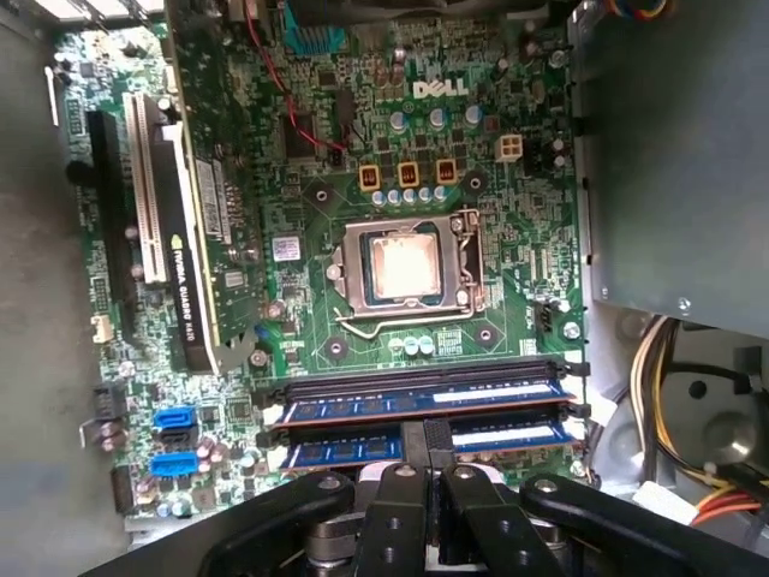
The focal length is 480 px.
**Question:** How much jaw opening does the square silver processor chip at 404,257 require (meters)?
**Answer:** 0.031 meters

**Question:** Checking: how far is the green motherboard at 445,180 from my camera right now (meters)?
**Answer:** 0.226 meters

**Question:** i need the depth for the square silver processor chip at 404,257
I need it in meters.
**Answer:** 0.229 meters

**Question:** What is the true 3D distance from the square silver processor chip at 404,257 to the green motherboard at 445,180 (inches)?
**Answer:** 1.6 inches

